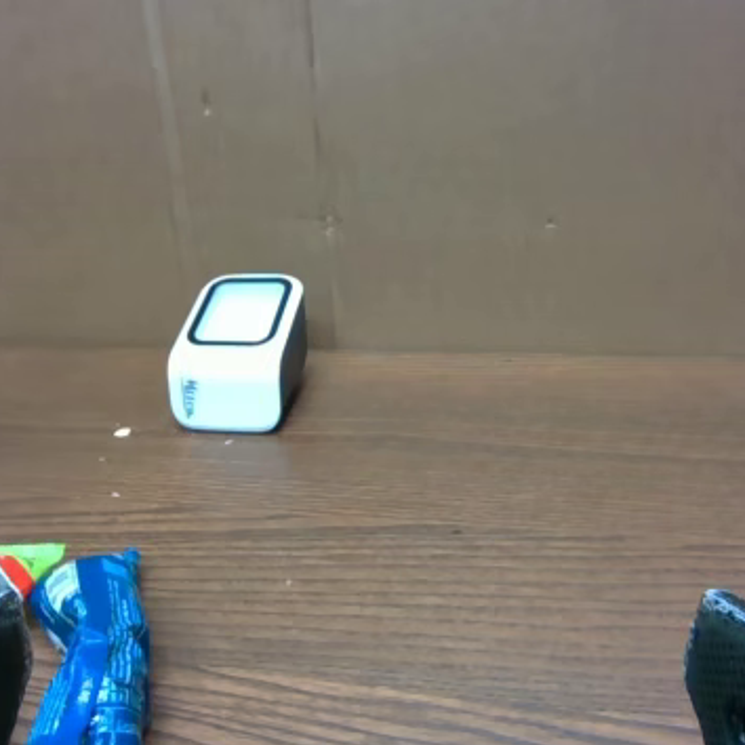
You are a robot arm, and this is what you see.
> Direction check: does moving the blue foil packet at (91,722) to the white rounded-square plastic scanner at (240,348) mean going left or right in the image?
right
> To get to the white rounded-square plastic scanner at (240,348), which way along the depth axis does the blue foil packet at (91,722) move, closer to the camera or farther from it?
farther
